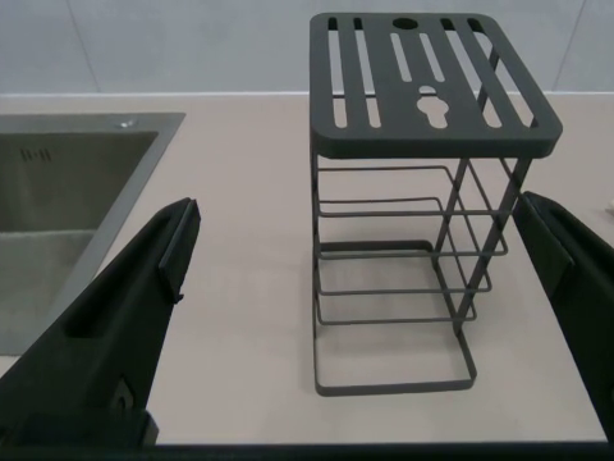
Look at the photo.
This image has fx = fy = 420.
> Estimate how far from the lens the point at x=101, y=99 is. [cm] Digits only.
68.1
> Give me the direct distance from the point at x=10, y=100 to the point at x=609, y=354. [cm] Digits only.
83.3
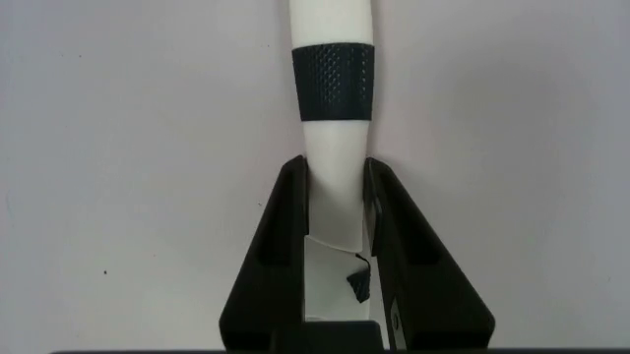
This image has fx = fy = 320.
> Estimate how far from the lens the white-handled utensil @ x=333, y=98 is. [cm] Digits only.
11.1
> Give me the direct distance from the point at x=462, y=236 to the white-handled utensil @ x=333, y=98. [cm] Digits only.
8.1
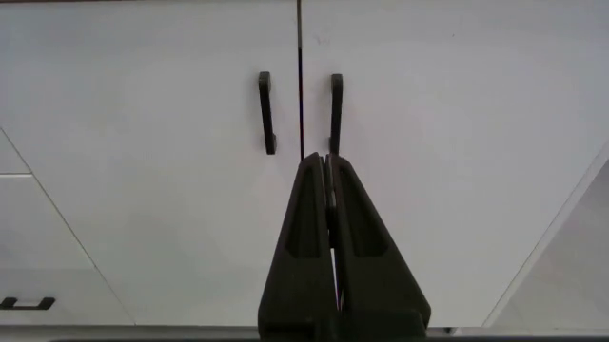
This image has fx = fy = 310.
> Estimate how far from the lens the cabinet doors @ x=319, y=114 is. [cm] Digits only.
39.4
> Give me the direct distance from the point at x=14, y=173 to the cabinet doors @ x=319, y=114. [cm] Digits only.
46.3
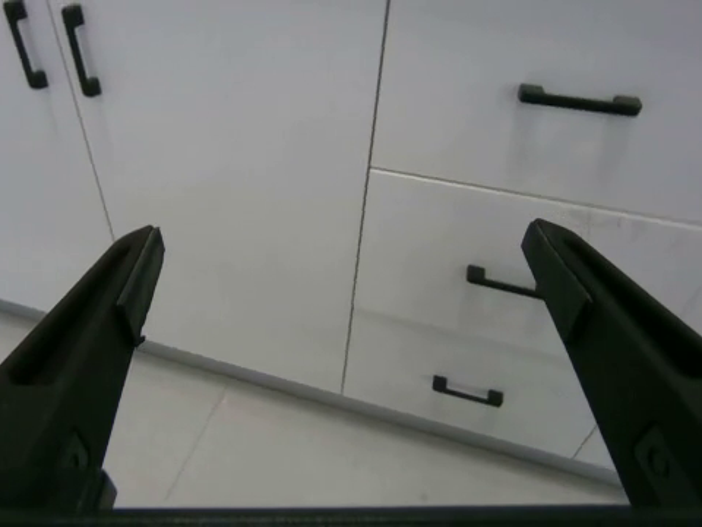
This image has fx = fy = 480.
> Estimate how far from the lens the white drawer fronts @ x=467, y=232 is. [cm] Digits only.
55.1
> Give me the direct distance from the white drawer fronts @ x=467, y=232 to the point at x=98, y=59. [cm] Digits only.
46.4
